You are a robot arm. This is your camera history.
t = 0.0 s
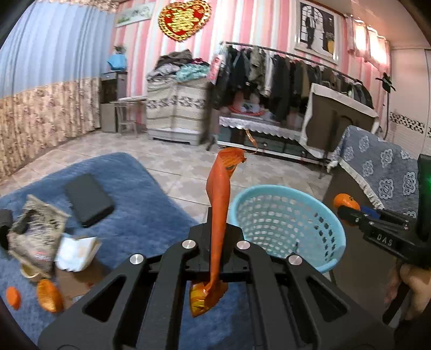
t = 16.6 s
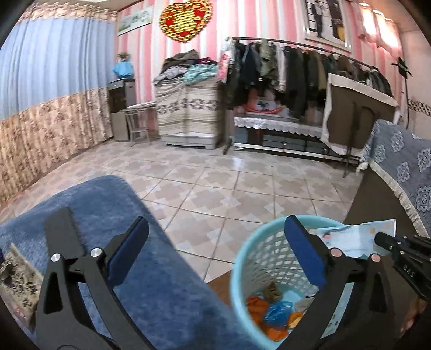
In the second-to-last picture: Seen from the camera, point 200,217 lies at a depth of 0.98 metres.
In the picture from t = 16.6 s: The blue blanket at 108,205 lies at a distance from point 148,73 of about 2.64 metres.
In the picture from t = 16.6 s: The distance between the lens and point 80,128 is 1.89 metres.
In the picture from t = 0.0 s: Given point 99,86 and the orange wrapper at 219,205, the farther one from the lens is point 99,86.
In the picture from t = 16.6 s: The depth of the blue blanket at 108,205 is 0.28 metres.
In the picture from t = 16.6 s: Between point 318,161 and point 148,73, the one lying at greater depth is point 148,73.
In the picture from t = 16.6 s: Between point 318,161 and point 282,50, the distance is 1.35 metres.
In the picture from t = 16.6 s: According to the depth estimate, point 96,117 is 2.12 metres from the camera.
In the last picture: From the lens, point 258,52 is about 1.36 metres away.
